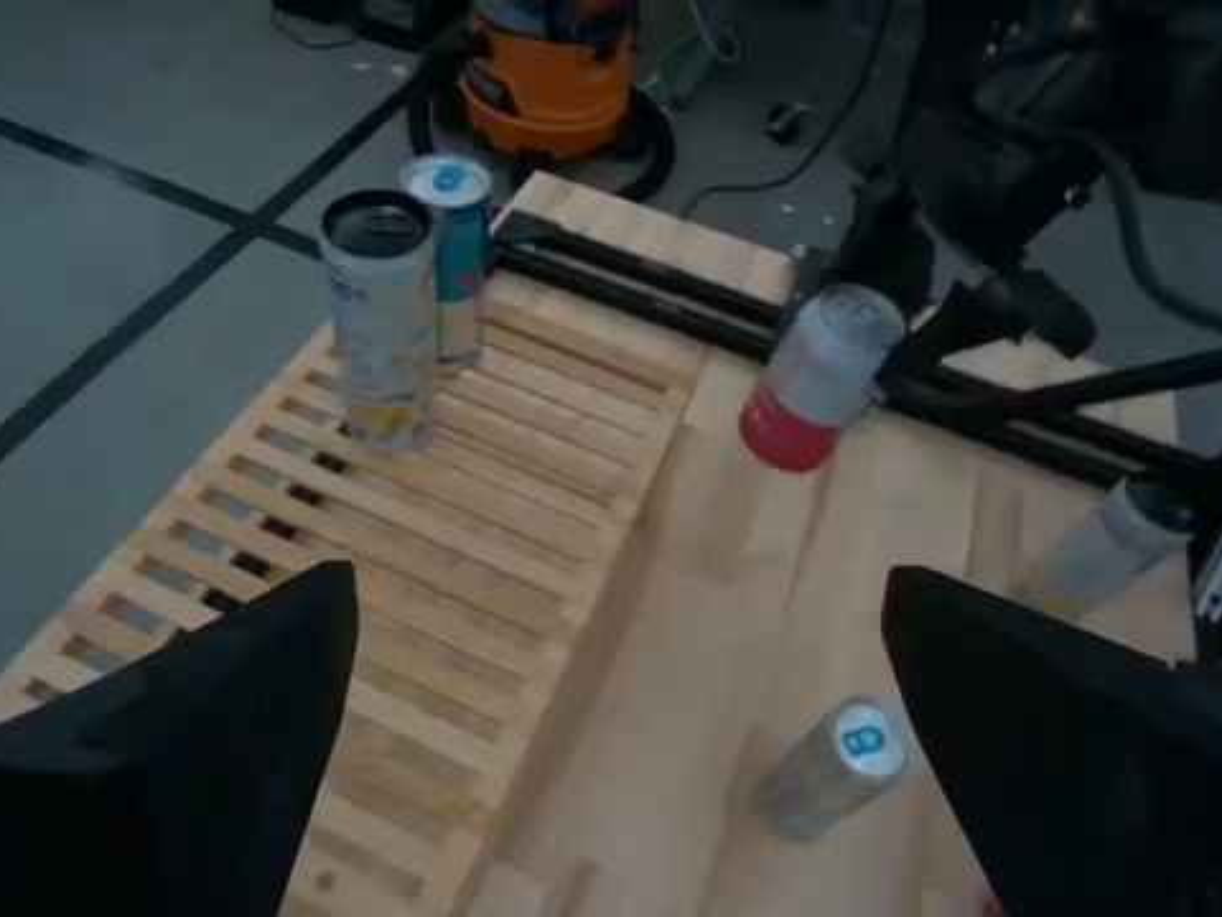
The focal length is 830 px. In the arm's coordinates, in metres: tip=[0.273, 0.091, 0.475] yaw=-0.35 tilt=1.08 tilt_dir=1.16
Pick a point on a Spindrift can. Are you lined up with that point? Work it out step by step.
Spindrift can: pixel (444, 179)
Where the gripper would land, going straight down: below the picture
Gap right in the picture ≈ -0.063 m
Gap up in the picture ≈ 0.386 m
Picture right, in the arm's axes = (cos(yaw), sin(yaw)) = (cos(-0.35), sin(-0.35)) = (0.939, -0.343)
Picture up, in the arm's axes = (-sin(yaw), cos(yaw)) = (0.343, 0.939)
Move = gap right × picture right + gap up × picture up = -0.063 × (0.939, -0.343) + 0.386 × (0.343, 0.939) = (0.073, 0.384) m
Target = tip + move = (0.273, 0.091) + (0.073, 0.384) = (0.346, 0.475) m
Length of the move = √(0.073² + 0.384²) = 0.391 m
Lined up (within 0.02 m)? 0.391 ≥ 0.02, so no
